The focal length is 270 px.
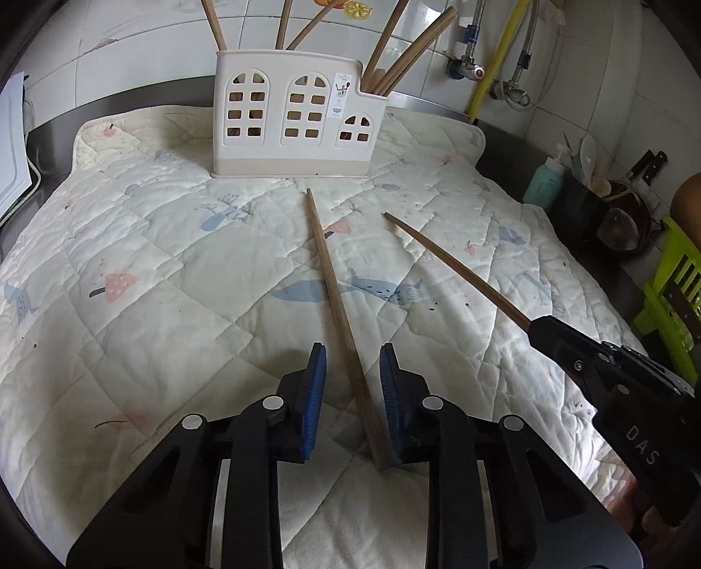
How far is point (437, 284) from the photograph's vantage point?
19.3 centimetres

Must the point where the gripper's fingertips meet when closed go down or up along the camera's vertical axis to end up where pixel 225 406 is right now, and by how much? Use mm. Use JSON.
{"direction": "down", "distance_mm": 21}

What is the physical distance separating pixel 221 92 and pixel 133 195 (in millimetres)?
140

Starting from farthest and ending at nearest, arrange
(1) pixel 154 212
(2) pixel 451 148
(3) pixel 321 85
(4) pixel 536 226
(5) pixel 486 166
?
(5) pixel 486 166
(2) pixel 451 148
(4) pixel 536 226
(3) pixel 321 85
(1) pixel 154 212

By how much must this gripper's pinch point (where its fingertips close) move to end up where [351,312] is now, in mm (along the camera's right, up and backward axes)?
(-1, 17, -28)

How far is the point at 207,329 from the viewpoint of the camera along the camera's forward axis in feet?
0.419

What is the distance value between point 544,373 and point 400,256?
0.144 m

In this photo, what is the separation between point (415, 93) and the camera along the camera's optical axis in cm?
40.6

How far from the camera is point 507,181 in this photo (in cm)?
56.4

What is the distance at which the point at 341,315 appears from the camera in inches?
5.94

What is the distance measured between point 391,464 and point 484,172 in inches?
24.51

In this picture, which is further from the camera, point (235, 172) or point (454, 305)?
point (235, 172)

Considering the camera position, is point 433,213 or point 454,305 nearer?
point 454,305

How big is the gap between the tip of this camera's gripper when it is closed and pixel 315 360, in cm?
3.1

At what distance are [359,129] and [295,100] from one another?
83mm

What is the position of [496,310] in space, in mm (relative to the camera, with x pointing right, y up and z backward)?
(110, -21, -187)

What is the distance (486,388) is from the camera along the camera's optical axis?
0.136 meters

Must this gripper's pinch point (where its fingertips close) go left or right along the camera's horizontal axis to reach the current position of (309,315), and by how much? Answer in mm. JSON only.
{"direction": "left", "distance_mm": 24}

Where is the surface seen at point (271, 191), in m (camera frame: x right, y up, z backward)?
(-0.081, 0.091, -0.248)

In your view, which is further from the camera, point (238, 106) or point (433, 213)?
point (433, 213)

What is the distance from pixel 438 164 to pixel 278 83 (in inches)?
13.29

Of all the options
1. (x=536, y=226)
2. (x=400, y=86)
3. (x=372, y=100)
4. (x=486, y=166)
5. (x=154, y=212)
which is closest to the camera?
(x=154, y=212)

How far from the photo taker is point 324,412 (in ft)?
0.370

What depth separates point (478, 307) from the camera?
18.4 centimetres

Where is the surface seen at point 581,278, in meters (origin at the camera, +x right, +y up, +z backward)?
(0.316, 0.007, -0.275)

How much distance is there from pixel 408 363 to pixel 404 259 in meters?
0.092

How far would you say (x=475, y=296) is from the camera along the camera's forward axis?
19.2 cm
